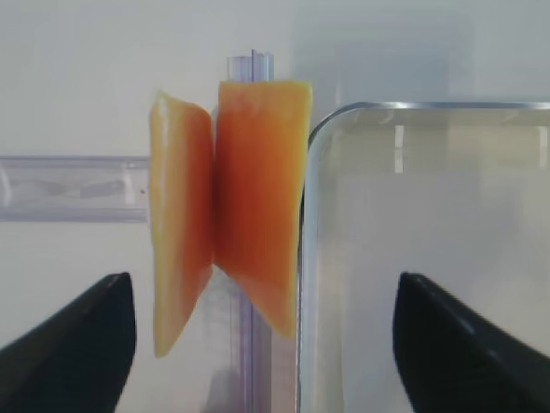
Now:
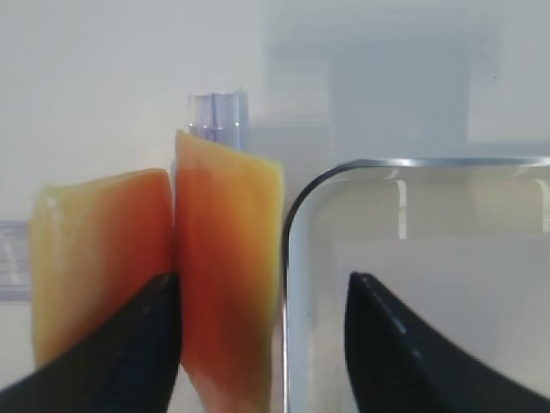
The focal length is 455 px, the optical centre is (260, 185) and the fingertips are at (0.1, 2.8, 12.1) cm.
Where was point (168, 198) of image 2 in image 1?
[211, 135]
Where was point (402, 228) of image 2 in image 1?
[398, 164]
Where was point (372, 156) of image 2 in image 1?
[370, 100]
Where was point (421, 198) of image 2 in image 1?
[414, 138]
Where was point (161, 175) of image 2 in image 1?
[208, 115]
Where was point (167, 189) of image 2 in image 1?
[210, 128]
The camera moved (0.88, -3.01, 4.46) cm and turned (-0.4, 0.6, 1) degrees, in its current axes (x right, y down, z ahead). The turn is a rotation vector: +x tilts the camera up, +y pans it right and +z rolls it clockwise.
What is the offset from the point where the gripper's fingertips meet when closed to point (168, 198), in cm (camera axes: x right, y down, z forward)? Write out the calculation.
Same point in image 1: (211, 135)
Lens distortion: small
With the camera's turn undone = (211, 135) rotated by (0.4, -0.6, -1) degrees = (205, 133)
Shift in y = 133 - 198 = -65 px
Pixels from centre = 133 - 185 = -52 px
Depth = (focal length * move down - pixels from centre * move ahead) / shift = (455 * (-3.01) - (-52) * 4.46) / (-65) = (-1369.55 - (-231.92)) / (-65) = -1137.63 / (-65) = 17.5 cm
Right of the camera = (x - centre x) * depth / focal length = (168 - 260) * 17.5 / 455 = -3.5 cm
Down from the camera = (y - centre y) * depth / focal length = (198 - 185) * 17.5 / 455 = 0.5 cm
Offset = (right, down, depth) - fingertips = (-3.5, 0.5, 17.5) - (0.1, 2.8, 12.1) = (-3.6, -2.3, 5.4) cm
Between the fingers? no
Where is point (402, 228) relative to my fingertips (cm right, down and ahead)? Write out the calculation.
Same point in image 1: (398, 164)
Lens distortion: small
With the camera's turn undone = (398, 164) rotated by (0.4, -0.6, -1) degrees = (392, 159)
Shift in y = 159 - 228 = -69 px
Pixels from centre = 159 - 185 = -26 px
Depth = (focal length * move down - pixels from centre * move ahead) / shift = (455 * (-3.01) - (-26) * 4.46) / (-69) = (-1369.55 - (-115.96)) / (-69) = -1253.59 / (-69) = 18.2 cm
Right of the camera = (x - centre x) * depth / focal length = (402 - 260) * 18.2 / 455 = 5.7 cm
Down from the camera = (y - centre y) * depth / focal length = (228 - 185) * 18.2 / 455 = 1.7 cm
Offset = (right, down, depth) - fingertips = (5.7, 1.7, 18.2) - (0.1, 2.8, 12.1) = (5.6, -1.1, 6.1) cm
Between the fingers? no
